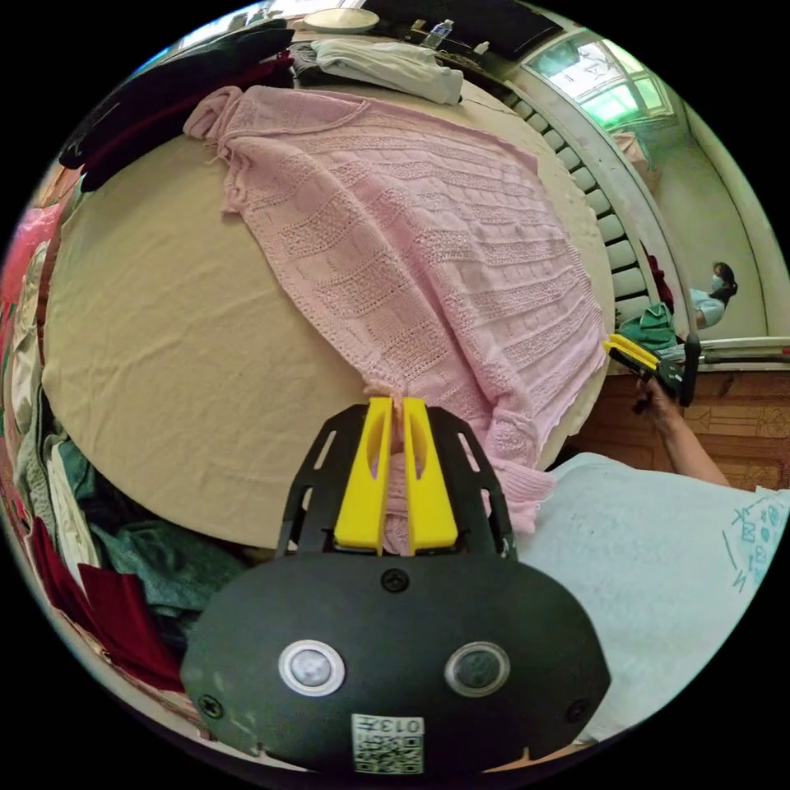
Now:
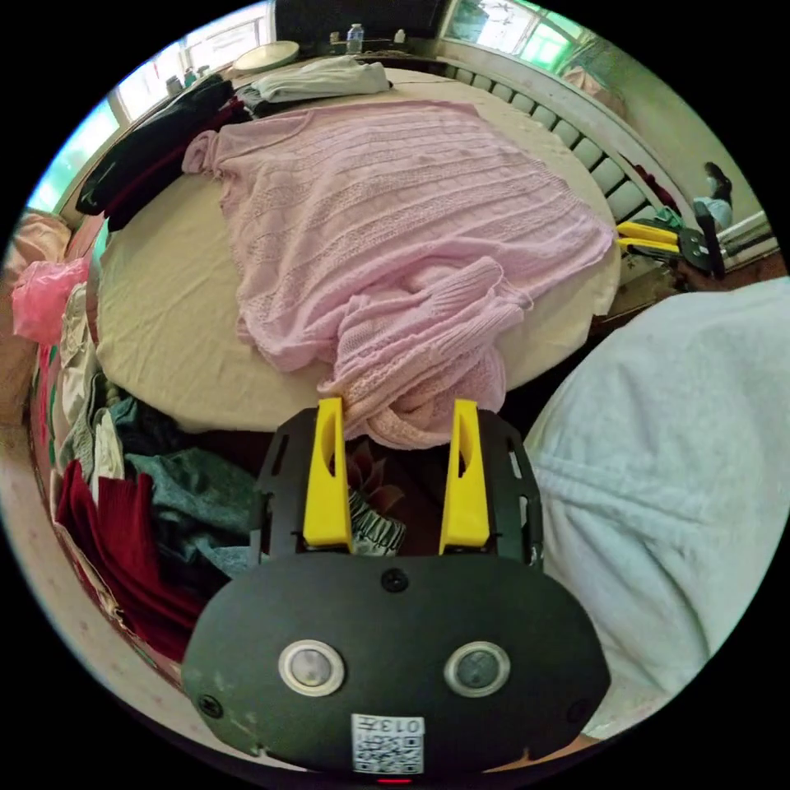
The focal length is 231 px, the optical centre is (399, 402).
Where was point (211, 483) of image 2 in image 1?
[187, 559]
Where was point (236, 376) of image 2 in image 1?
[224, 493]
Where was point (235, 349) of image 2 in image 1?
[220, 462]
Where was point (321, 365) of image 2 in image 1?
hidden
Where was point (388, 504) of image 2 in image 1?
hidden
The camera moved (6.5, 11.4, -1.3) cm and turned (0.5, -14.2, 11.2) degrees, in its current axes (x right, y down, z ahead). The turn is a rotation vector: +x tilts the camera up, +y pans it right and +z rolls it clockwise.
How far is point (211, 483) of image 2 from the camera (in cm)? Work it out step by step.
Match in image 1: (187, 559)
Lens distortion: too large to triangulate
Estimated depth ≈ 19.6 cm
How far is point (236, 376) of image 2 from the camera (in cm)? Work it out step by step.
Match in image 1: (224, 493)
Lens distortion: too large to triangulate
Estimated depth ≈ 17.6 cm
